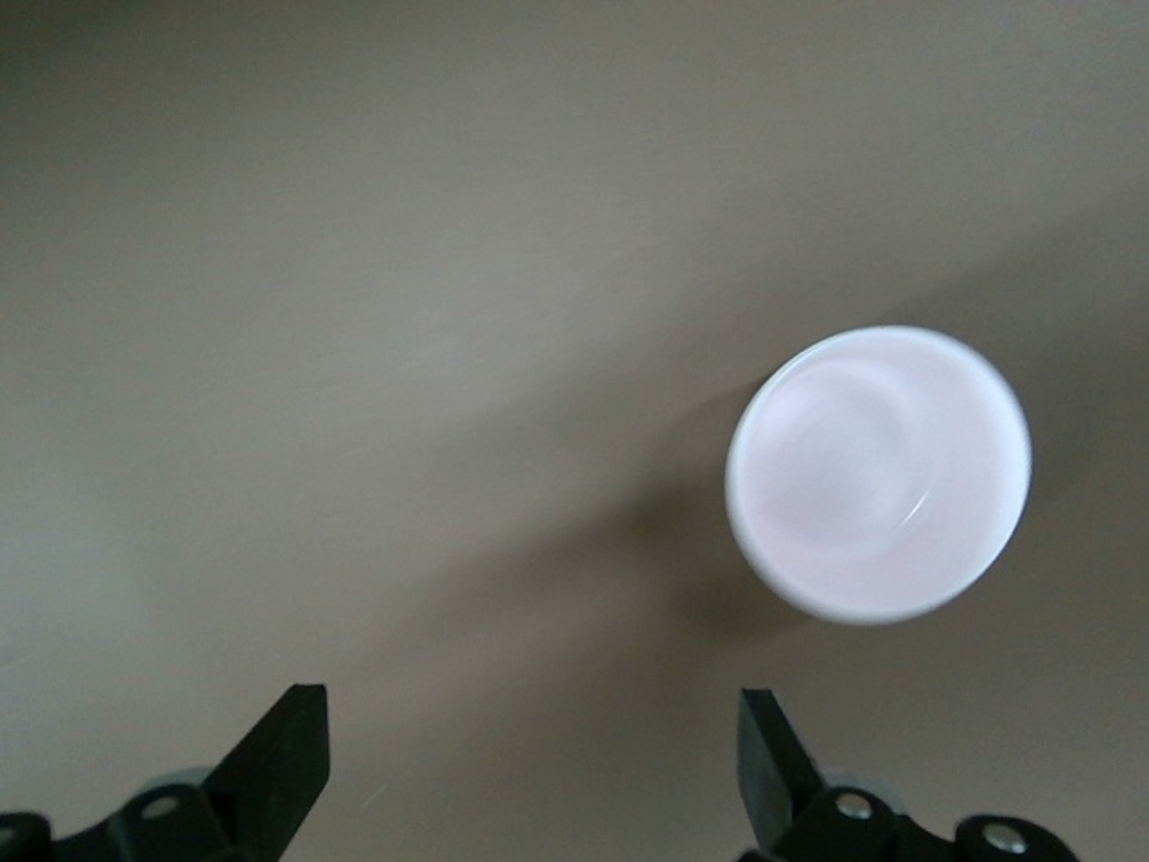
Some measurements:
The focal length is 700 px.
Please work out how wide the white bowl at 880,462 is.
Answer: 0.122 metres.
